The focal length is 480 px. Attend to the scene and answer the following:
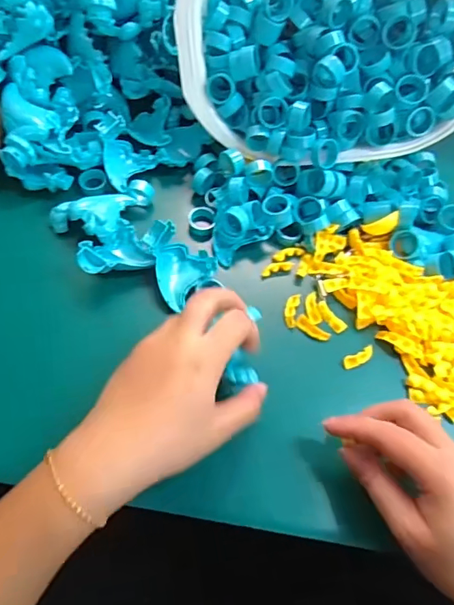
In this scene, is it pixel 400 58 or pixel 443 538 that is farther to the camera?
pixel 400 58

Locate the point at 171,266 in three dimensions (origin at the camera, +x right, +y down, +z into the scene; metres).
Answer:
(-0.049, -0.032, 0.414)

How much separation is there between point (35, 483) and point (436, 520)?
0.773 feet

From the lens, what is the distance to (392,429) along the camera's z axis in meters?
0.317

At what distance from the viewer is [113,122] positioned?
456 millimetres

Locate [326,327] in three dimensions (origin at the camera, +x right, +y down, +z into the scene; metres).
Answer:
(0.084, 0.021, 0.413)

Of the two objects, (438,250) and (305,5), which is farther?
(438,250)

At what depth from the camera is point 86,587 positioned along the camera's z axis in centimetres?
45.9

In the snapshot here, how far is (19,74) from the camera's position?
42.7cm

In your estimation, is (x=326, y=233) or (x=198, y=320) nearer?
(x=198, y=320)

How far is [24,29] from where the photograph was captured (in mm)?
401

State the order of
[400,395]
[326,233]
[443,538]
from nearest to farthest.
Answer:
1. [443,538]
2. [400,395]
3. [326,233]

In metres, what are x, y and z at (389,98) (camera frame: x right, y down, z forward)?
(0.139, -0.176, 0.411)

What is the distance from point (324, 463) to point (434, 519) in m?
0.099

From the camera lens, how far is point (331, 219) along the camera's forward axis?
0.440m

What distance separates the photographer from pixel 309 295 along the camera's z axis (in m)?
0.425

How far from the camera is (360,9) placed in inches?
15.62

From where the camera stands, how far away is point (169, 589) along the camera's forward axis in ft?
1.578

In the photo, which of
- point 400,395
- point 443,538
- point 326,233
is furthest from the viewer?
point 326,233

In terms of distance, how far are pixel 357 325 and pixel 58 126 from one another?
12.94 inches

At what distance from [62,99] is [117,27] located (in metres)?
0.087

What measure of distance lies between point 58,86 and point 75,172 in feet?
0.310

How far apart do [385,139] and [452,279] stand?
13.9 cm
